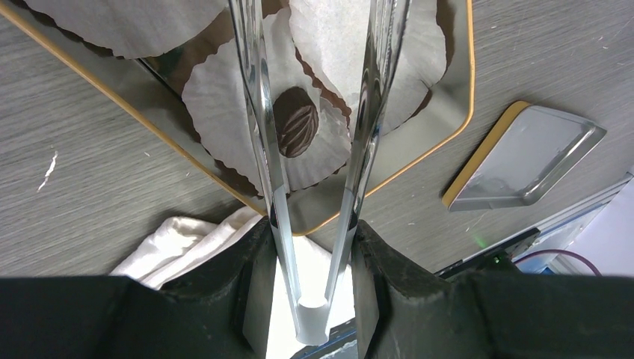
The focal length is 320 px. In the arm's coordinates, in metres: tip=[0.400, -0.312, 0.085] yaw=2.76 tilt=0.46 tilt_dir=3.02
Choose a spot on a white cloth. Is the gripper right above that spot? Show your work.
White cloth: at (188, 239)
Spot straight below the gripper: (278, 164)
Gap right in the picture: about -0.059 m
Gap up in the picture: about -0.045 m
Picture right, in the arm's axes = (cos(yaw), sin(yaw)) = (cos(2.76), sin(2.76)) = (-0.928, 0.372)
Picture up, in the arm's axes = (-sin(yaw), cos(yaw)) = (-0.372, -0.928)
Move = gap right * picture right + gap up * picture up = -0.059 * (-0.928, 0.372) + (-0.045) * (-0.372, -0.928) = (0.071, 0.020) m
Target = tip + move = (0.400, -0.312) + (0.071, 0.020) = (0.471, -0.292) m
Length of the move = sqrt(0.071^2 + 0.020^2) = 0.074 m
Lined up (within 0.02 m)? 0.074 >= 0.02, so no
